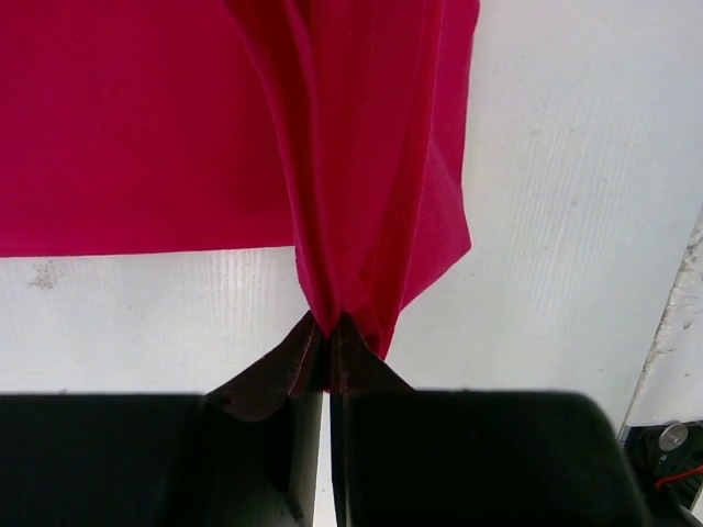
Question: The spot at pixel [581, 103] is how far from the camera in millimetres? A rough figure will do. Return JSON.
Answer: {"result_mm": 265}

Question: In this picture, how far from the camera is the spot at pixel [77, 135] in millimetres? A rough figure will do. Return JSON.
Answer: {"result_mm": 221}

Question: Is the spot at pixel [321, 312] at less than 330 mm from the camera? Return JSON.
Answer: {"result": true}

Question: Check whether the distance from the camera to the spot at pixel [58, 359] is below 630 mm. Return JSON.
Answer: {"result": true}

Question: Which sits further from the lens, the spot at pixel [270, 152] or the spot at pixel [372, 363]? Return JSON.
Answer: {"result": "spot at pixel [270, 152]"}

Question: Give me the depth of the spot at pixel [564, 269]. In millimetres, please. A rough figure will do. Return JSON.
Answer: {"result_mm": 308}

